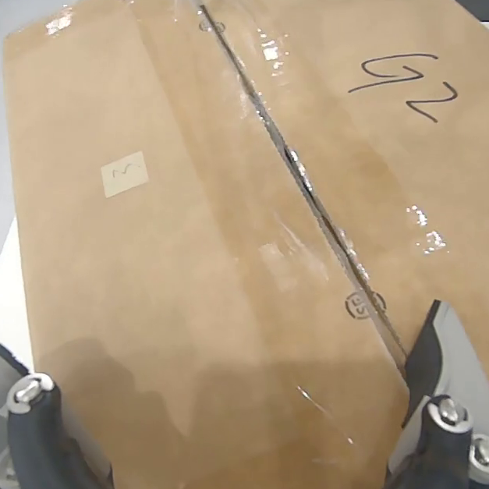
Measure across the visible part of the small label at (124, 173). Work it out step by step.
Physical span ~ 2.1 cm
Edges: (102, 183), (145, 165)
Apparent span = sqrt((145 - 102)**2 + (183 - 165)**2) = 47 px
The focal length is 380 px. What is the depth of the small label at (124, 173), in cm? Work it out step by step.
Distance from the camera = focal length * physical span / apparent span = 380 * 2.1 / 47 = 17.0 cm
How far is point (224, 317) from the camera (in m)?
0.127
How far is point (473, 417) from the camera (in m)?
0.080
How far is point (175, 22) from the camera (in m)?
0.206
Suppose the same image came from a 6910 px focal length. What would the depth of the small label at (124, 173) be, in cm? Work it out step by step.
Distance from the camera = focal length * physical span / apparent span = 6910 * 2.1 / 47 = 308.7 cm
